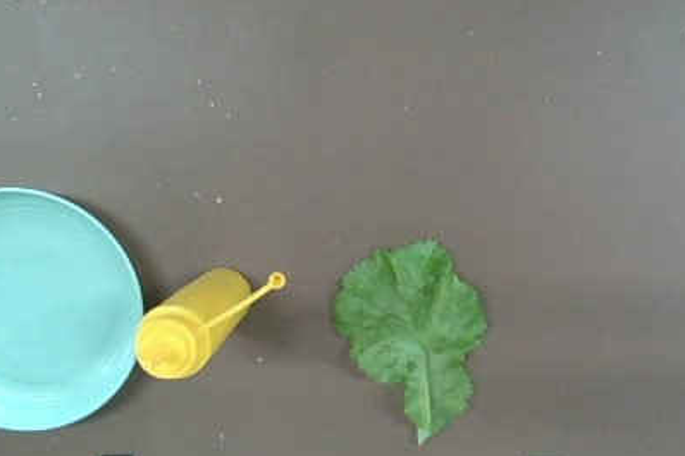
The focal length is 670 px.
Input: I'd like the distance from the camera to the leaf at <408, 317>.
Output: 54.6 cm
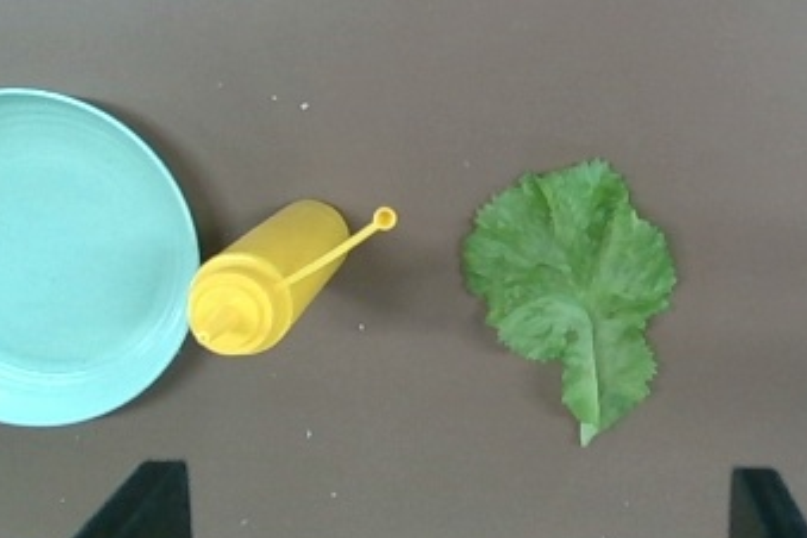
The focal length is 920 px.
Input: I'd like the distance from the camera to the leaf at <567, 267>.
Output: 54.3 cm
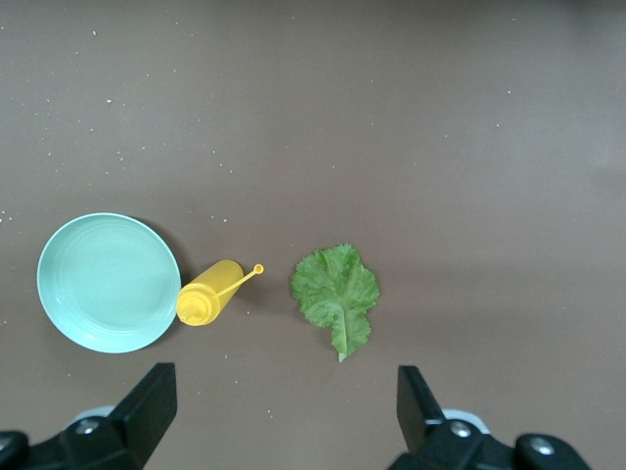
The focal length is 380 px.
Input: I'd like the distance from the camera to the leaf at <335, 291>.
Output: 53.7 cm
